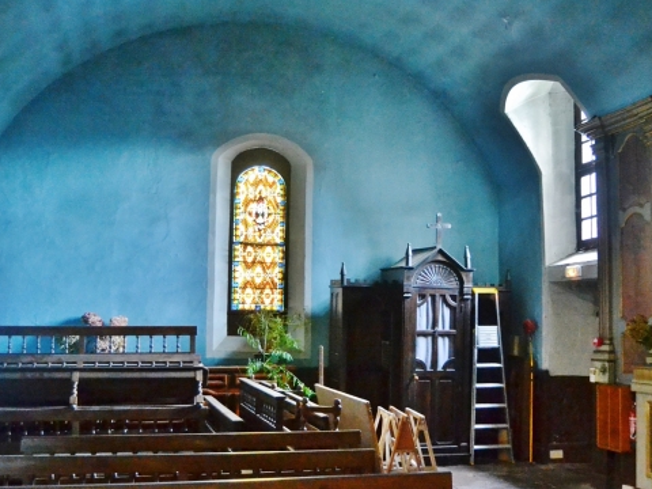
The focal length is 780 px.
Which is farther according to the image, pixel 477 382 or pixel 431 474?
pixel 477 382

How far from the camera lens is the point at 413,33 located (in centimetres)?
871

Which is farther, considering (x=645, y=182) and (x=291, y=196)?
(x=291, y=196)

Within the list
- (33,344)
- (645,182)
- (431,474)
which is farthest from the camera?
(33,344)

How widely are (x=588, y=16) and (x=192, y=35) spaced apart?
186 inches

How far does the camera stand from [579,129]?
7447mm

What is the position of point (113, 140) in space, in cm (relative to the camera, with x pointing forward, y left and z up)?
(899, 236, 116)

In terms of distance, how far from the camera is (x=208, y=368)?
8.37 m

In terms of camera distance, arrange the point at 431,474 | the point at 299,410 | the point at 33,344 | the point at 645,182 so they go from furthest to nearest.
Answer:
the point at 33,344 → the point at 645,182 → the point at 299,410 → the point at 431,474

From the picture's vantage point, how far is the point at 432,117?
9739mm

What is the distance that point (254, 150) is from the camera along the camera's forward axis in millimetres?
9668

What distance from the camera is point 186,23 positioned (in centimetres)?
916

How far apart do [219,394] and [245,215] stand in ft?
7.28

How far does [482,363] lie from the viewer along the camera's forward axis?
8.92 m

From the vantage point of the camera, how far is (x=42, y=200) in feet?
28.7

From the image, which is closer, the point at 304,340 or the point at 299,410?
the point at 299,410

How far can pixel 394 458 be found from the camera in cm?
656

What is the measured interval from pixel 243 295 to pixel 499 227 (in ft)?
10.7

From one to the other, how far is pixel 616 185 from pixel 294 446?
4394 mm

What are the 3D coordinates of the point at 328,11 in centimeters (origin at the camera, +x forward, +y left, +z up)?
(892, -3, 263)

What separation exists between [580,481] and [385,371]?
2.48m

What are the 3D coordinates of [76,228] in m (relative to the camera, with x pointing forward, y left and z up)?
(8.81, 2.72, 0.17)

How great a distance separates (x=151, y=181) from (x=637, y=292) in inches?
212
